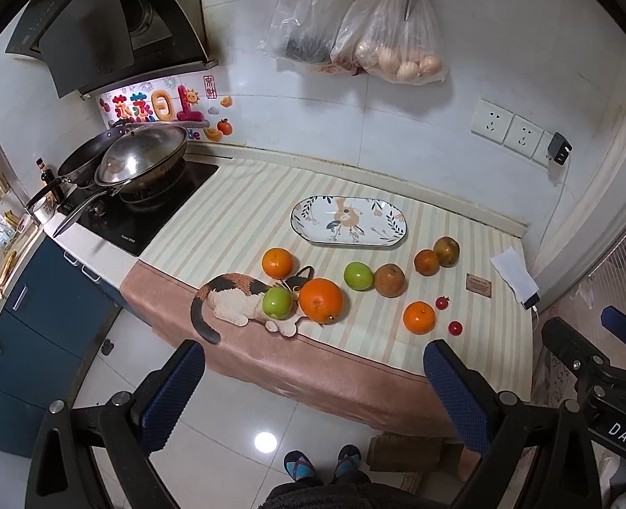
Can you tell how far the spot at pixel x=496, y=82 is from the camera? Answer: 382 mm.
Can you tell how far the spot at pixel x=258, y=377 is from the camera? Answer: 496 mm.
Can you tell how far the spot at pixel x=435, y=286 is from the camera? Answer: 540 mm.
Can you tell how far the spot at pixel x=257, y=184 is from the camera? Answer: 748 mm.
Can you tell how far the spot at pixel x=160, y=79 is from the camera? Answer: 666 mm.
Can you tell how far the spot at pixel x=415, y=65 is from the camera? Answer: 388 mm.
